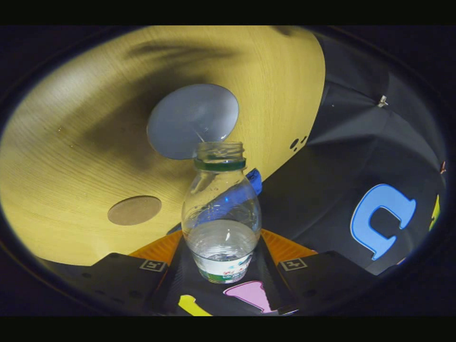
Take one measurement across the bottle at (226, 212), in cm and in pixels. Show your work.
Real size ≈ 6.0 cm
Endpoints: (182, 212), (260, 212)
Size in pixels = 260 − 182 = 78 px
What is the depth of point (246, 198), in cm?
10.2
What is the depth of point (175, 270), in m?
0.081
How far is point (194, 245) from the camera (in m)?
0.104
